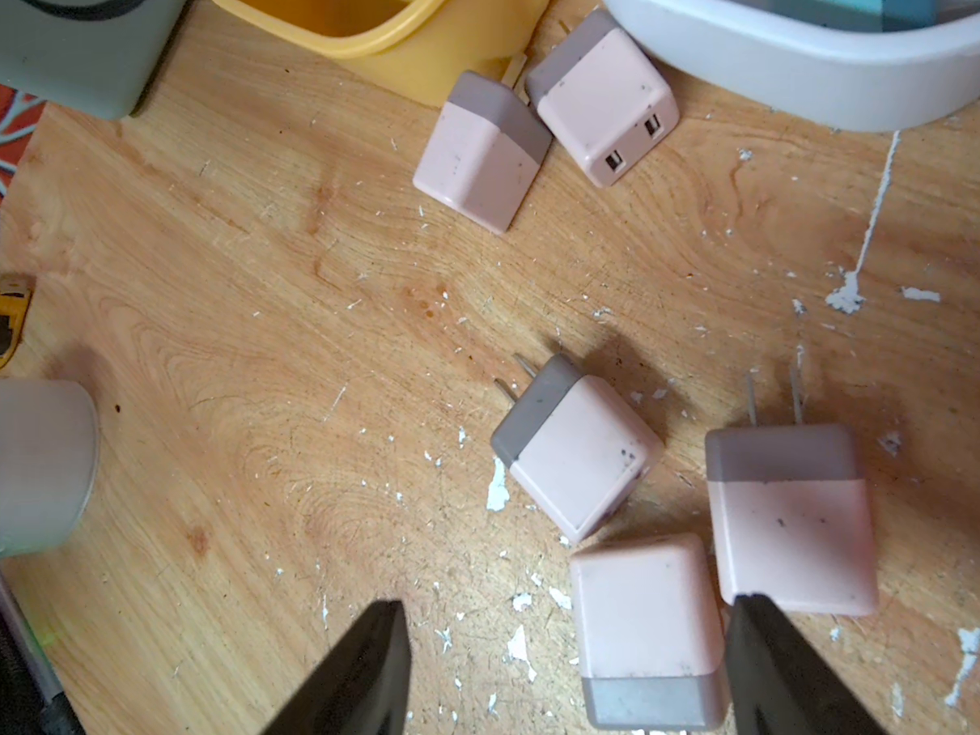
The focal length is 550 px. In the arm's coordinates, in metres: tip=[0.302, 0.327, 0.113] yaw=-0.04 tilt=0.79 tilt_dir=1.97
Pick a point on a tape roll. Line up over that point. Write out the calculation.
Tape roll: pixel (9, 464)
Where the gripper would land: (667, 557)
Error right in the image ≈ -0.347 m
Error up in the image ≈ 0.021 m
Image right, in the arm's axes = (cos(yaw), sin(yaw)) = (cos(-0.04), sin(-0.04)) = (0.999, -0.040)
Image up, in the arm's axes = (-sin(yaw), cos(yaw)) = (0.040, 0.999)
Move = error right × image right + error up × image up = -0.347 × (0.999, -0.040) + 0.021 × (0.040, 0.999) = (-0.346, 0.035) m
Goal = tip + move = (0.302, 0.327) + (-0.346, 0.035) = (-0.044, 0.362) m
Distance to move = √((-0.346)² + 0.035²) = 0.348 m
Lined up already (within 0.02 m)? 0.348 ≥ 0.02, so no
